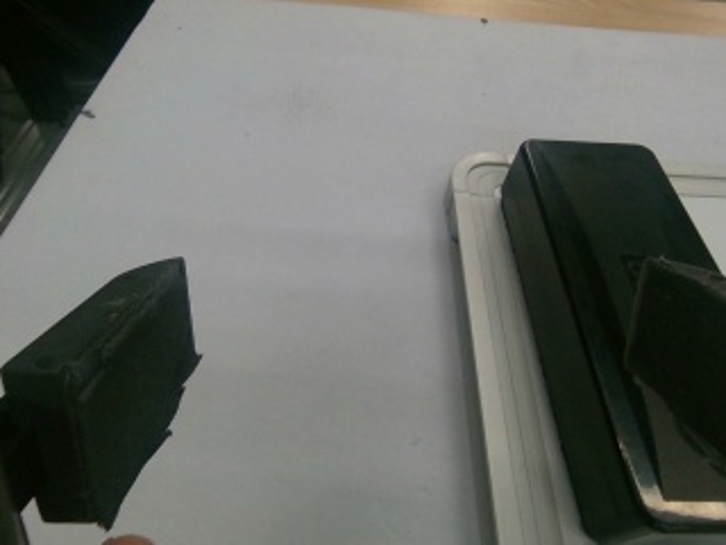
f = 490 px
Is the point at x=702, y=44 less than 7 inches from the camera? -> no
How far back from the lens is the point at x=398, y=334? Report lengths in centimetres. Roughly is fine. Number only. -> 17
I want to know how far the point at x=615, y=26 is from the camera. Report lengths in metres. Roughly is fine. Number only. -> 0.33
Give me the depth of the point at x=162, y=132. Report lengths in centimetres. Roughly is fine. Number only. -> 22
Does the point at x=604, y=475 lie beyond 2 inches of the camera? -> yes
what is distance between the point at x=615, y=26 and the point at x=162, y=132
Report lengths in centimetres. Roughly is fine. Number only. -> 30
